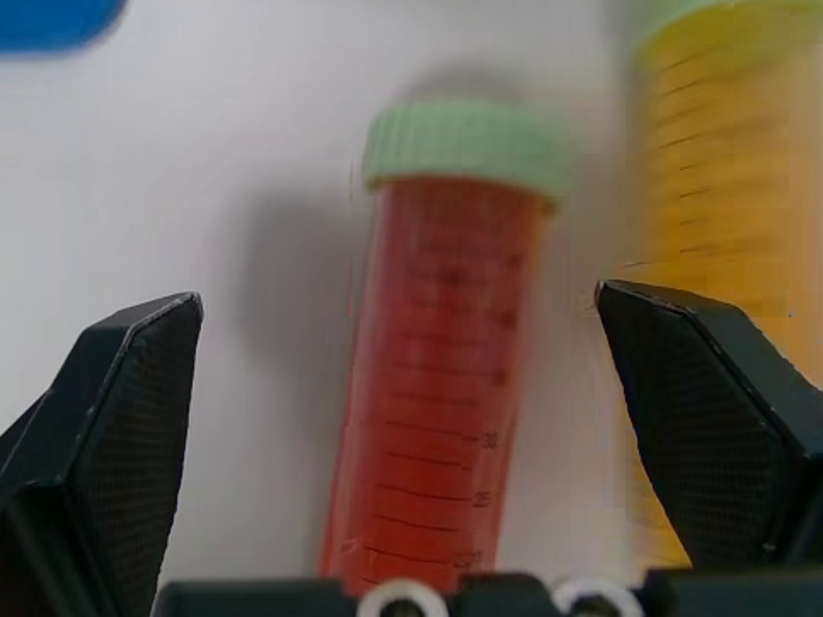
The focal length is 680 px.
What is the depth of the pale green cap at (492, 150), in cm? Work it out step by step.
Real size ~ 3.3 cm
Endpoints: (368, 140), (567, 156)
Size in the image = sqrt((567 - 368)**2 + (156 - 140)**2) = 200 px
Distance from the camera = focal length * real size / size in the image = 680 * 3.3 / 200 = 11.2 cm
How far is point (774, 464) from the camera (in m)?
0.06
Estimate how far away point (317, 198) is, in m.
0.13
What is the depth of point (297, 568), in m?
0.12
